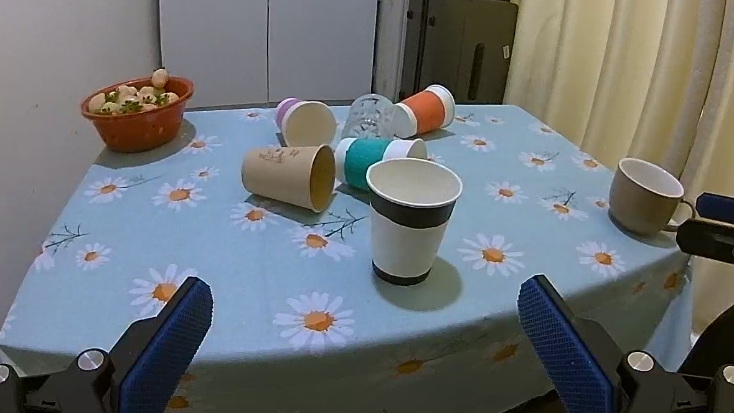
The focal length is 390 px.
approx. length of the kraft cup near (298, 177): 102 mm
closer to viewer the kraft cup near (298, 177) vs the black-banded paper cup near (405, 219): The black-banded paper cup
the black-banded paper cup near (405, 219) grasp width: 61 mm
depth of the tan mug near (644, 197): 365 mm
